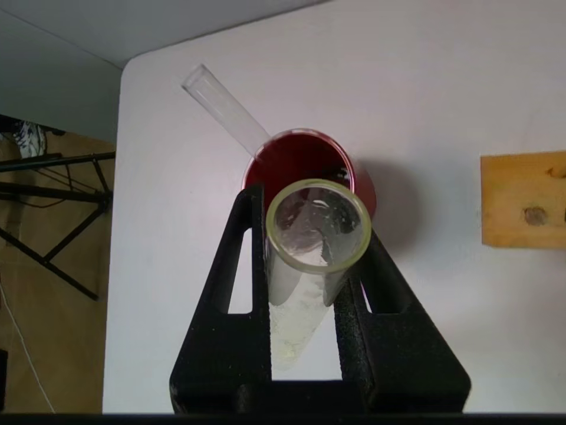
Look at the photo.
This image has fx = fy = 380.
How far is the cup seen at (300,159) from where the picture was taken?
Around 29.1 cm.
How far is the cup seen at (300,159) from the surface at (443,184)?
It comes to 11.4 cm.
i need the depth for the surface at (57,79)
Close to 54.3 cm.
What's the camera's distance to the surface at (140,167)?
Somewhere near 44.4 cm.
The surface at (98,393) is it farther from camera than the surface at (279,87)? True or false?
True.
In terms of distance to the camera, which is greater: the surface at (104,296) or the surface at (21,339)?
That would be the surface at (21,339).
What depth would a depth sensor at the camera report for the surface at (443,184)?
30.4 cm.
